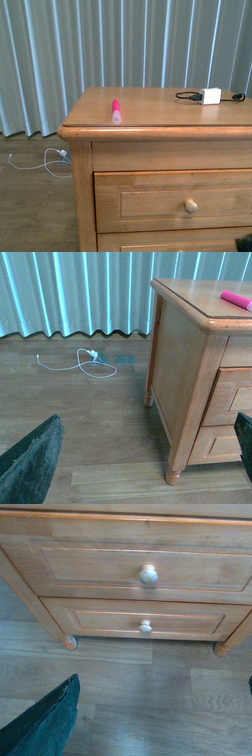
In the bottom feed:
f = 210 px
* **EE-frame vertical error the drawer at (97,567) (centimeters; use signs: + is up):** 0.4
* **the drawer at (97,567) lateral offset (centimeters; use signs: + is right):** -7.3
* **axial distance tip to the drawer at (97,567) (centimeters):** 21.8
